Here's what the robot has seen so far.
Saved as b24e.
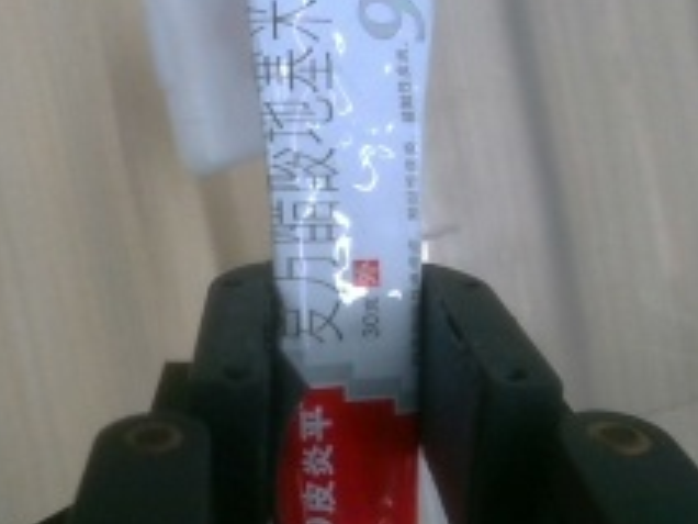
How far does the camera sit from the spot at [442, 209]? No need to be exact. 261 millimetres
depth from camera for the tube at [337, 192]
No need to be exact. 89 millimetres
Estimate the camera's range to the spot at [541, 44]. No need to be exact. 267 millimetres
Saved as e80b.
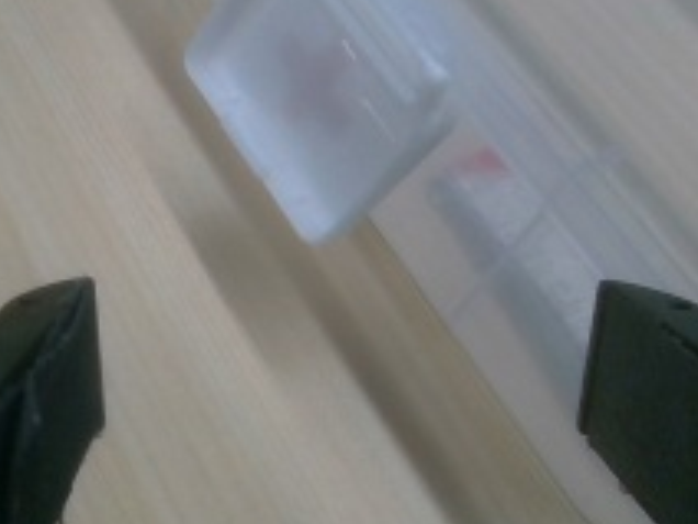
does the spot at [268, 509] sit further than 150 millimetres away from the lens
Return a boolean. true
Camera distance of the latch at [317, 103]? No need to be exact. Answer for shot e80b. 176 millimetres
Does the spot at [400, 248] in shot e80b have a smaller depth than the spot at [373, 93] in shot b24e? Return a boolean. false
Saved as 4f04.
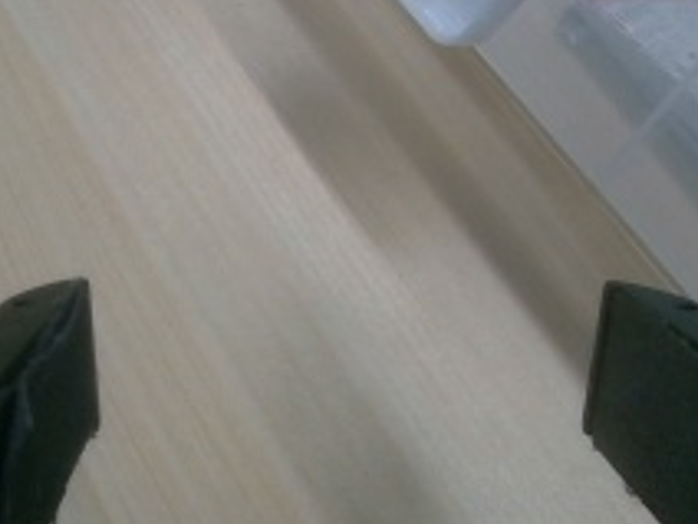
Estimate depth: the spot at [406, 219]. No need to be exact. 181 millimetres
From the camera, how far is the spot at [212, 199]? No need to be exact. 178 millimetres
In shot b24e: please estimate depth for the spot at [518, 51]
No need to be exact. 265 millimetres
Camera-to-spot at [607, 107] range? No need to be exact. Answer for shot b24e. 275 millimetres
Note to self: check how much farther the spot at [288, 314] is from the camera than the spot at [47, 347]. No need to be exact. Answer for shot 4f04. 91 millimetres
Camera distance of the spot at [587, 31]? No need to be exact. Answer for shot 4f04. 200 millimetres
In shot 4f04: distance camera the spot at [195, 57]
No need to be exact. 192 millimetres
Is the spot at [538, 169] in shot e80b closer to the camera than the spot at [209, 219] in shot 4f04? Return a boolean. false
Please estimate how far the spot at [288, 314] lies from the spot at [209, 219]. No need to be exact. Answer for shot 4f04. 32 millimetres
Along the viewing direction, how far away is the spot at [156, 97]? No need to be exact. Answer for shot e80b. 249 millimetres
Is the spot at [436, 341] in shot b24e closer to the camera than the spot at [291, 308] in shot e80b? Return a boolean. true
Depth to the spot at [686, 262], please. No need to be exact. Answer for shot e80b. 255 millimetres
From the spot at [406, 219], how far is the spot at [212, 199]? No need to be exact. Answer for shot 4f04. 49 millimetres
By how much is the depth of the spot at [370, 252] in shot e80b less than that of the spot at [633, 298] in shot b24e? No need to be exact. 44 millimetres
